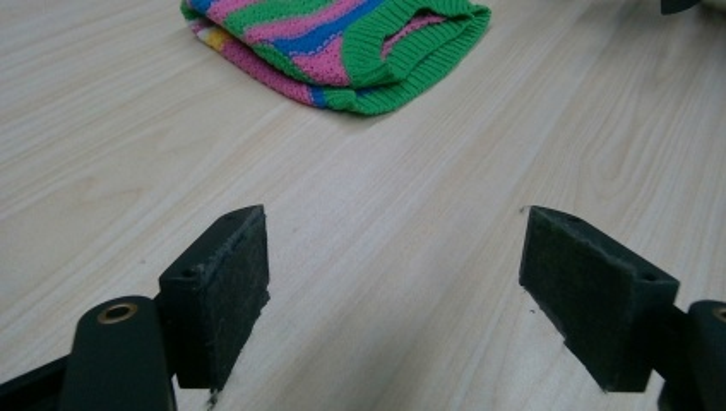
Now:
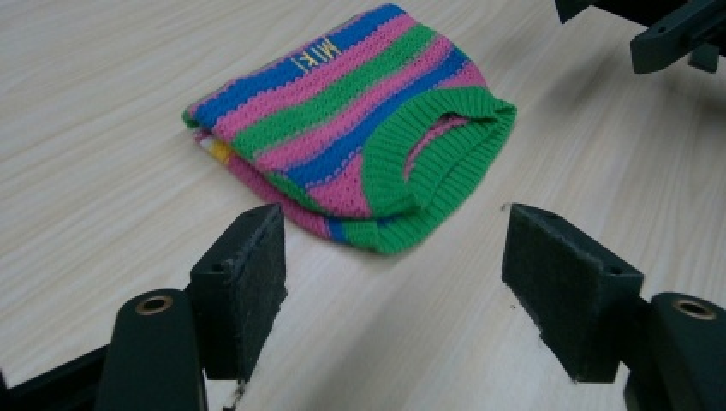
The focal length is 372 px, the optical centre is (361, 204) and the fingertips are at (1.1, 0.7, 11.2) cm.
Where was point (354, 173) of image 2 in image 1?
[335, 50]
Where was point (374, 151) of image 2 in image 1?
[353, 35]
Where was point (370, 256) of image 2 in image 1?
[349, 118]
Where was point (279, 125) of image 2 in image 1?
[267, 11]
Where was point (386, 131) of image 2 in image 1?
[365, 22]
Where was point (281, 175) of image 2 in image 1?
[268, 45]
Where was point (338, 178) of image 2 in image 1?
[320, 54]
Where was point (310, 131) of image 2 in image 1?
[296, 18]
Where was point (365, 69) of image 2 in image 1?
out of view
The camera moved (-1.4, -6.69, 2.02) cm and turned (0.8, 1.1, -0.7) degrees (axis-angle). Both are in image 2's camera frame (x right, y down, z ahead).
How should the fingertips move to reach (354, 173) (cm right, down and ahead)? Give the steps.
Same point in image 1: (335, 50)
Lens distortion: small
With the camera's turn undone = (335, 50) rotated by (-0.8, -1.1, 0.7) degrees = (330, 55)
Shift in y = 55 - 173 = -118 px
Pixels from centre = 55 - 204 = -149 px
Depth = (focal length * move down - pixels from centre * move ahead) / shift = (372 * (-6.69) - (-149) * 2.02) / (-118) = (-2488.68 - (-300.98)) / (-118) = -2187.7 / (-118) = 18.5 cm
Right of the camera = (x - centre x) * depth / focal length = (354 - 361) * 18.5 / 372 = -0.3 cm
Down from the camera = (y - centre y) * depth / focal length = (173 - 204) * 18.5 / 372 = -1.5 cm
From the fingertips = (right, down, depth) - fingertips = (-0.3, -1.5, 18.5) - (1.1, 0.7, 11.2) = (-1.4, -2.2, 7.3) cm
Between the fingers? no
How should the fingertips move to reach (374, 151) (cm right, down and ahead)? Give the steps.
Same point in image 1: (353, 35)
Lens distortion: small
With the camera's turn undone = (353, 35) rotated by (-0.8, -1.1, 0.7) degrees = (348, 41)
Shift in y = 41 - 151 = -110 px
Pixels from centre = 41 - 204 = -163 px
Depth = (focal length * move down - pixels from centre * move ahead) / shift = (372 * (-6.69) - (-163) * 2.02) / (-110) = (-2488.68 - (-329.26)) / (-110) = -2159.42 / (-110) = 19.6 cm
Right of the camera = (x - centre x) * depth / focal length = (374 - 361) * 19.6 / 372 = 0.7 cm
Down from the camera = (y - centre y) * depth / focal length = (151 - 204) * 19.6 / 372 = -2.8 cm
From the fingertips = (right, down, depth) - fingertips = (0.7, -2.8, 19.6) - (1.1, 0.7, 11.2) = (-0.4, -3.5, 8.4) cm
Between the fingers? no
